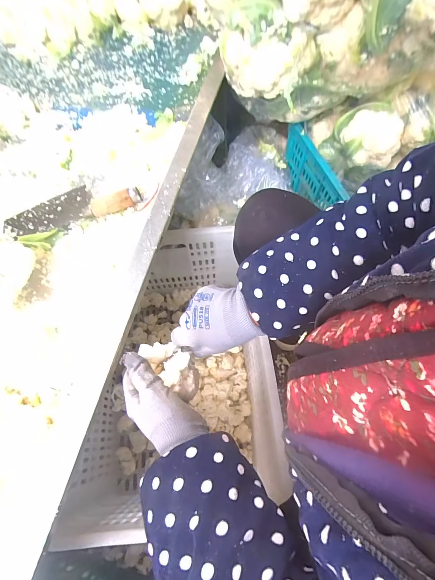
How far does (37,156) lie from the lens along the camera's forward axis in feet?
1.924

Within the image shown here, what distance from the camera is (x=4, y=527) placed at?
0.290 m

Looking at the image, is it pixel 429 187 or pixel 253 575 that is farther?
pixel 429 187

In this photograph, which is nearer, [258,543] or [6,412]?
[258,543]

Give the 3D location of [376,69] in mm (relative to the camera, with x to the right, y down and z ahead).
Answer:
(296, -411, 527)

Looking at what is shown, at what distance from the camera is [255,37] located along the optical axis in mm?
522

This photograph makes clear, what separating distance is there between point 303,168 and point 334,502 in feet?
2.592

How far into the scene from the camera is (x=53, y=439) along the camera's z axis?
34.4 centimetres

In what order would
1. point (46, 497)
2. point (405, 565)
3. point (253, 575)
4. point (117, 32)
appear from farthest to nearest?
1. point (117, 32)
2. point (46, 497)
3. point (253, 575)
4. point (405, 565)

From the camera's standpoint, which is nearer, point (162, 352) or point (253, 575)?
point (253, 575)

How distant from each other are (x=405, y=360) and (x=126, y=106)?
2.373ft

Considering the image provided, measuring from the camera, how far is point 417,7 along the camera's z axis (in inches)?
16.40

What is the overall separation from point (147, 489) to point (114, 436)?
1.404ft

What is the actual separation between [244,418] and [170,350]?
378 millimetres

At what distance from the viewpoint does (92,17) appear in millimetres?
733

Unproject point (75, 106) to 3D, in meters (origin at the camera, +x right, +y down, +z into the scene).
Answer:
(-0.329, -0.426, 0.651)

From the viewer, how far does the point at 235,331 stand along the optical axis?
1.035 ft

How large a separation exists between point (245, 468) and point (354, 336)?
6.82 inches

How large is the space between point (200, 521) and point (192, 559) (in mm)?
23

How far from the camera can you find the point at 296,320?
0.294 m

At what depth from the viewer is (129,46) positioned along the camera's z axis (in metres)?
0.729

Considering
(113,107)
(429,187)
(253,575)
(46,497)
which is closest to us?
(253,575)

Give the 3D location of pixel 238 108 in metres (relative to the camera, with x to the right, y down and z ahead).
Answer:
(0.063, -0.539, 0.840)
